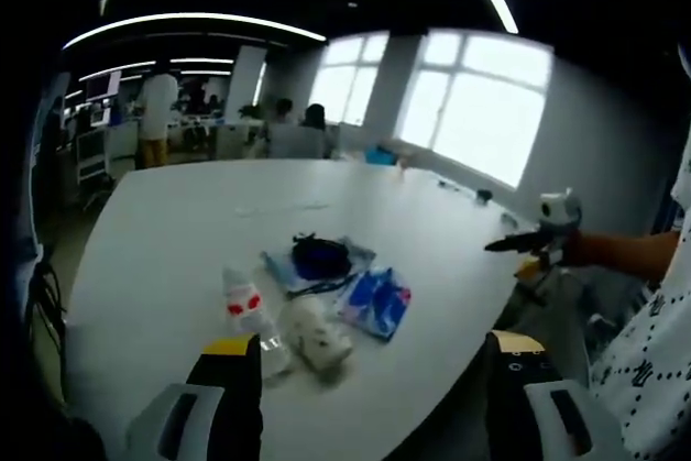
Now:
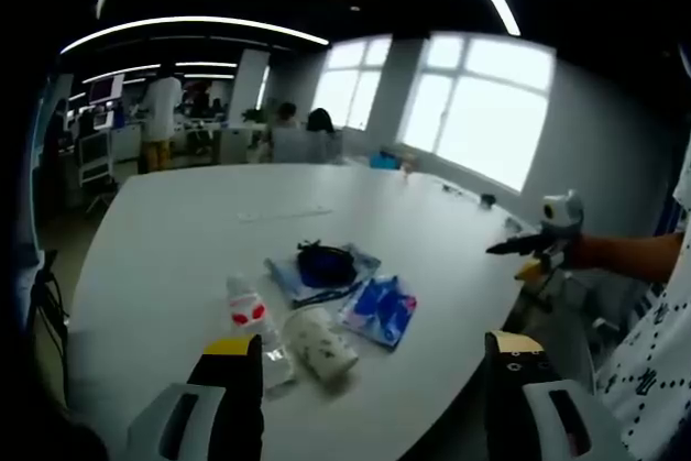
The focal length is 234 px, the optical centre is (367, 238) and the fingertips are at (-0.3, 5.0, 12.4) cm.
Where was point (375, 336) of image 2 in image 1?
[369, 327]
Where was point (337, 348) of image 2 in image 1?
[331, 337]
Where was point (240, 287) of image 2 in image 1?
[235, 278]
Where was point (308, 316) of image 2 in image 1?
[303, 306]
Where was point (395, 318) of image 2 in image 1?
[390, 309]
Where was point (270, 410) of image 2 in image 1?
[267, 403]
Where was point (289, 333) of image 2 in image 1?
[285, 324]
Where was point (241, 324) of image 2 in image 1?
[236, 314]
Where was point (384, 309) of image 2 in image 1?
[379, 301]
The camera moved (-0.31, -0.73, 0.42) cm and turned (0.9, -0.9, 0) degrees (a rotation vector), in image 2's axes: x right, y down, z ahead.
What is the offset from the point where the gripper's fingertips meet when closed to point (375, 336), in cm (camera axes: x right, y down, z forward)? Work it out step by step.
Same point in image 1: (369, 327)
Lens distortion: small
With the camera's turn undone = (369, 327) rotated by (-0.9, 0.9, 0) degrees = (373, 331)
Disparity in y = 331 - 336 = -5 px, too small to triangulate
Depth by eye ≈ 32.4 cm
Right of the camera ≈ 1.2 cm
Down from the camera ≈ 14.4 cm
Offset = (right, down, depth) - fingertips = (1.2, 14.4, 32.4) - (-0.3, 5.0, 12.4) = (1.5, 9.4, 20.0) cm
Between the fingers? no
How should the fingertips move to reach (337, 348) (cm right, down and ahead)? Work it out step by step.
Same point in image 1: (331, 337)
Lens distortion: small
With the camera's turn undone = (331, 337) rotated by (-0.9, 0.9, 0) degrees = (335, 341)
Disparity in y = 341 - 348 = -7 px, too small to triangulate
Depth by eye ≈ 24.1 cm
Right of the camera ≈ -3.4 cm
Down from the camera ≈ 12.3 cm
Offset = (right, down, depth) - fingertips = (-3.4, 12.3, 24.1) - (-0.3, 5.0, 12.4) = (-3.1, 7.3, 11.7) cm
Between the fingers? no
